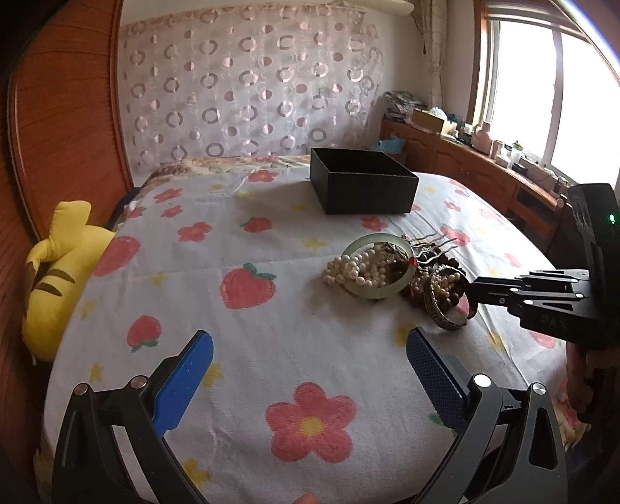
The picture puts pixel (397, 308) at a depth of 19.0 cm.
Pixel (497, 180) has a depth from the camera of 101.7 cm.
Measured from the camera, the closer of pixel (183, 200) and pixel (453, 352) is pixel (453, 352).
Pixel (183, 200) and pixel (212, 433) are 32.9 cm apart.
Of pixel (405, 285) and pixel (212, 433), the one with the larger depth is pixel (405, 285).
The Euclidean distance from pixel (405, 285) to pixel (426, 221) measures 17.3 cm.
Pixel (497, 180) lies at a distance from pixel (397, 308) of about 143.0 cm.
